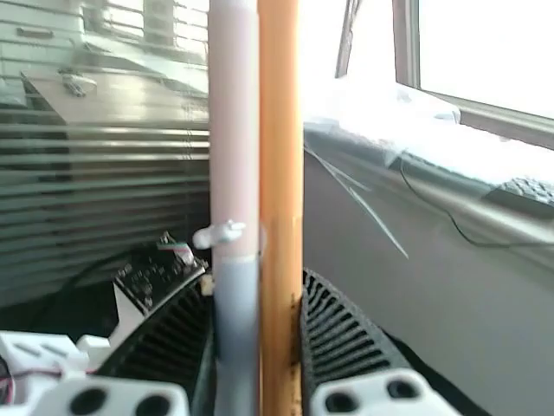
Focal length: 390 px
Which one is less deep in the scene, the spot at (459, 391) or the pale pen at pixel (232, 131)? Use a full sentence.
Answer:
The spot at (459, 391) and the pale pen at pixel (232, 131) differ in depth, and the closer of them is the pale pen at pixel (232, 131).
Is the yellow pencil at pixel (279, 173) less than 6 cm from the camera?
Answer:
nope
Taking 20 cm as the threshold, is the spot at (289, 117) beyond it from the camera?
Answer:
nope
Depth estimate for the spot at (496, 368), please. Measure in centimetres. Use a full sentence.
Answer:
The camera sees the spot at (496, 368) at a depth of 51.3 cm.
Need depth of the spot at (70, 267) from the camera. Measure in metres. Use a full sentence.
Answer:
The spot at (70, 267) has a depth from the camera of 0.697 m.
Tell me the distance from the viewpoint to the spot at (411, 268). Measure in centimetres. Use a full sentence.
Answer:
The distance from the camera to the spot at (411, 268) is 58.2 cm.
